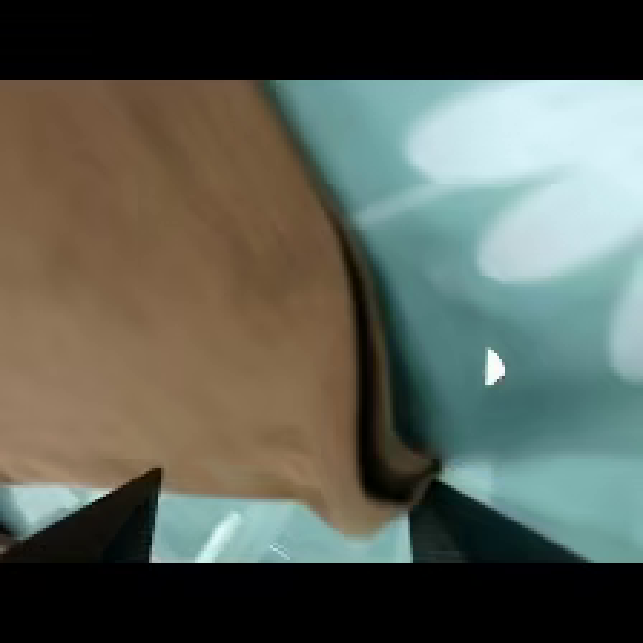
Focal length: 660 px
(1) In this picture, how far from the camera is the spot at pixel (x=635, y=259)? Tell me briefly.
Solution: That's 0.117m.
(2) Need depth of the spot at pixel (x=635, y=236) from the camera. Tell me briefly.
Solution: Estimated at 0.114m.
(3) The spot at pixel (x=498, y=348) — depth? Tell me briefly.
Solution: It's 0.145m away.
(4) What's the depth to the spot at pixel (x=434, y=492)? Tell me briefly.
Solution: Around 0.173m.
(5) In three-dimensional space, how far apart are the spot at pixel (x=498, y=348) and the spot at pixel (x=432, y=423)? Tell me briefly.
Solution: Estimated: 0.033m.
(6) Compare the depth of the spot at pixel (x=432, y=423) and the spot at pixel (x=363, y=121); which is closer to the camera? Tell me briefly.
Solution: The spot at pixel (x=363, y=121) is the nearer one.
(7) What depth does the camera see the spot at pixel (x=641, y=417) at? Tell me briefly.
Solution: 0.138m or so.
